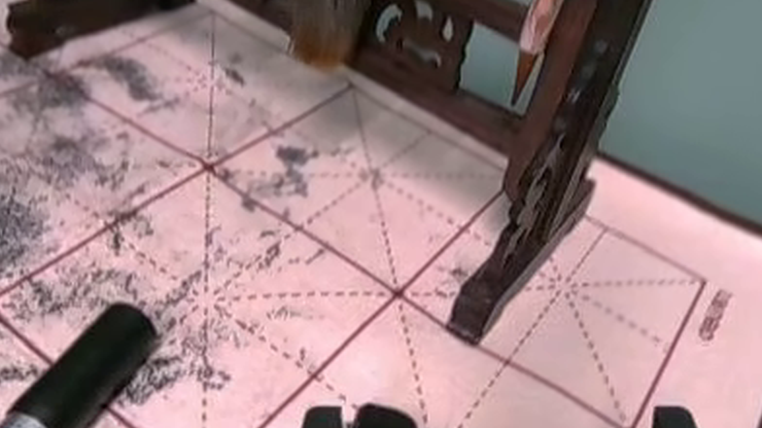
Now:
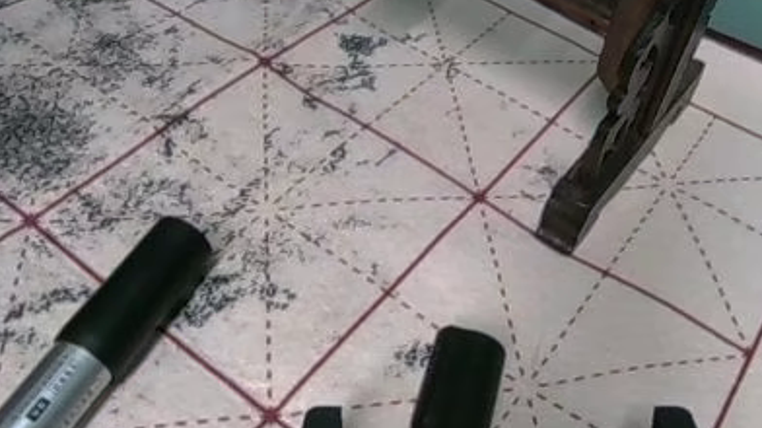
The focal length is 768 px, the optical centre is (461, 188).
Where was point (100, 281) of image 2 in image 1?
[48, 360]
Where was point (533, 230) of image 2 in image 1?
[444, 323]
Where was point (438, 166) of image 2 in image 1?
[362, 265]
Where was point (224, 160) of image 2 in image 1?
[168, 254]
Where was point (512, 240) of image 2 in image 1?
[426, 331]
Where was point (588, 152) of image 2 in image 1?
[492, 256]
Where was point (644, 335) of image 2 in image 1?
[539, 416]
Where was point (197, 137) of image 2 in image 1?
[144, 232]
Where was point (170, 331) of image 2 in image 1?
[112, 408]
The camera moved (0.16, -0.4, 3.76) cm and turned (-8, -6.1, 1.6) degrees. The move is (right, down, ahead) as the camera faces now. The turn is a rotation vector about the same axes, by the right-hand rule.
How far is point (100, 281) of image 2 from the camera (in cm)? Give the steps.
Same point in image 1: (48, 360)
Lens distortion: small
Corrected for the turn = (48, 360) rotated by (8, 6.1, -1.6) degrees = (159, 254)
Disparity in x = 159 − 100 = 59 px
Pixels from centre = 159 − 461 = -302 px
Depth = (focal length × move right − pixels from centre × move ahead) ÷ disparity = (768 × 0.16 − (-302) × 3.76) ÷ 59 = (122.88 − (-1135.52)) ÷ 59 = 1258.4 ÷ 59 = 21.3 cm
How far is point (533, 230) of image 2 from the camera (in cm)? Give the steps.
Same point in image 1: (444, 323)
Lens distortion: small
Corrected for the turn = (444, 323) rotated by (8, 6.1, -1.6) degrees = (528, 214)
Disparity in y = 214 − 230 = -16 px
Pixels from centre = 214 − 188 = 26 px
Depth = (focal length × move down − pixels from centre × move ahead) ÷ disparity = (768 × (-0.4) − 26 × 3.76) ÷ (-16) = (-307.2 − 97.76) ÷ (-16) = -404.96 ÷ (-16) = 25.3 cm
